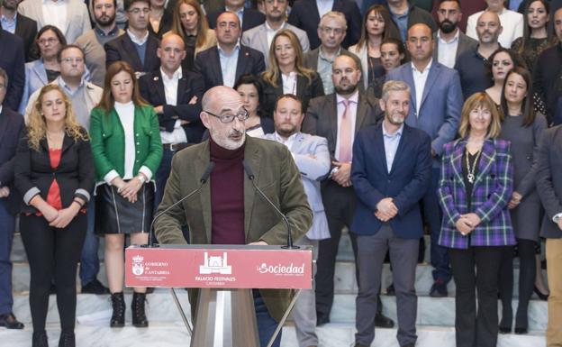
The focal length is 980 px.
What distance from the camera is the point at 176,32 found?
8281 millimetres

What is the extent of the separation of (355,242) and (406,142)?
0.83 meters

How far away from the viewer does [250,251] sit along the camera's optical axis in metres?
3.30

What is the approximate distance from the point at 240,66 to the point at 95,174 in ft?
5.42

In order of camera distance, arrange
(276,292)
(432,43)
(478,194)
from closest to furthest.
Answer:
(276,292) → (478,194) → (432,43)

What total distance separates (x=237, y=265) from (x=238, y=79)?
13.7ft

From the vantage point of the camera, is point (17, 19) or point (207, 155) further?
point (17, 19)

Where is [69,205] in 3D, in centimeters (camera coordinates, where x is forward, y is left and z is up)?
(648, 140, -21)

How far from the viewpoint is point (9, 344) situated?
6.64m

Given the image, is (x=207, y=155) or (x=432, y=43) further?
(x=432, y=43)

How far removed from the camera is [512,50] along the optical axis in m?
7.67

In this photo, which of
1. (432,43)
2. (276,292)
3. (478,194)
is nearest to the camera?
(276,292)

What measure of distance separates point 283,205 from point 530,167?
3.16 metres

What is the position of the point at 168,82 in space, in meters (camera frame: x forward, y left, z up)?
(7.60, 0.87, 0.71)

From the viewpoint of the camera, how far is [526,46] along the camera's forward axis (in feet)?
26.3

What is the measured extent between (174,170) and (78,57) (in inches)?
136

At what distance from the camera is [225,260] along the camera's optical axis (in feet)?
10.9

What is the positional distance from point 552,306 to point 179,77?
3.26 metres

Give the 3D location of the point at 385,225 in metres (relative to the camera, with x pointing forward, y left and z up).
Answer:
(6.65, -0.71, -0.35)

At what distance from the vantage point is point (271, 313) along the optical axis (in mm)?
3990

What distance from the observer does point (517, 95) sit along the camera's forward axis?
6852 millimetres

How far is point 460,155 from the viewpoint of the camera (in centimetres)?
655
